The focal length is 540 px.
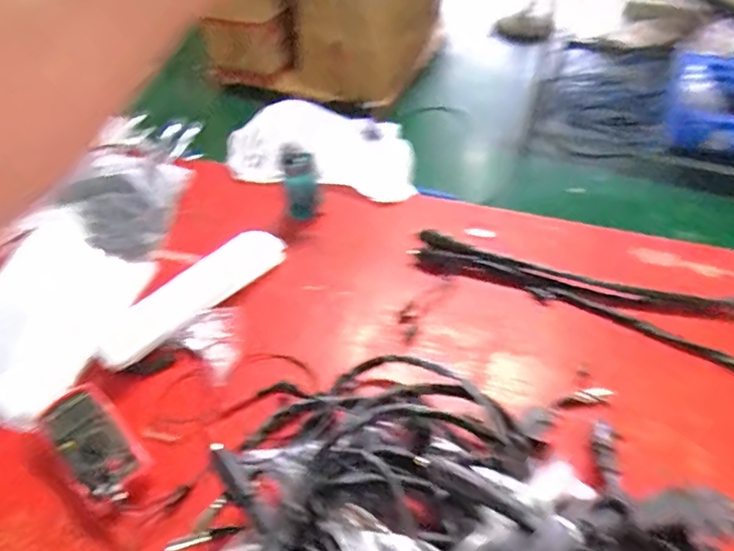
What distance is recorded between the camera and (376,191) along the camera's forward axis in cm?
131.7

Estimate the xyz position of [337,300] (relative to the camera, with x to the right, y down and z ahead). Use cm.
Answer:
(-5.6, 4.7, 100.6)

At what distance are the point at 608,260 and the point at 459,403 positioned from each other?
48.2cm

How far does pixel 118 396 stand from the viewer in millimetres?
878

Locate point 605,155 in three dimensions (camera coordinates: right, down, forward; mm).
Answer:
(1066, -537, 2402)

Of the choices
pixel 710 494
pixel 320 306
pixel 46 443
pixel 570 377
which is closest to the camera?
pixel 710 494

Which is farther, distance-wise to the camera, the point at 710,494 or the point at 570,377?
the point at 570,377

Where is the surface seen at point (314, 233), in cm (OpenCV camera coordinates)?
(-10.9, -8.8, 112.2)

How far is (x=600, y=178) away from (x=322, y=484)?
218.1 centimetres

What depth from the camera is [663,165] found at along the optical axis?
2.336 m

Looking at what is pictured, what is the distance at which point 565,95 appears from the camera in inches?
102.85

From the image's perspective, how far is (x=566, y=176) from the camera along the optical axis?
2.457 m

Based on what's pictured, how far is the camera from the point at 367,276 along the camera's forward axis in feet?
3.418

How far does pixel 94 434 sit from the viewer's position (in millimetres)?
801

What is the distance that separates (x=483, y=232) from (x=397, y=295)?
0.227 m

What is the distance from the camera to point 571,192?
246.8 centimetres

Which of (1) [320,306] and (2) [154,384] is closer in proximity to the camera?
(2) [154,384]

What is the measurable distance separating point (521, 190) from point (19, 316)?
82.26 inches

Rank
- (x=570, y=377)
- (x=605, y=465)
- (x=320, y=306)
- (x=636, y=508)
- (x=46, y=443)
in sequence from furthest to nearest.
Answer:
1. (x=320, y=306)
2. (x=570, y=377)
3. (x=46, y=443)
4. (x=605, y=465)
5. (x=636, y=508)

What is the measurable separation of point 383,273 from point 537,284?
293mm

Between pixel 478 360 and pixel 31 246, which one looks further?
pixel 31 246

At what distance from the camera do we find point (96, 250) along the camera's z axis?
1052 mm

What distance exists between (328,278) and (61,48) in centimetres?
79.5
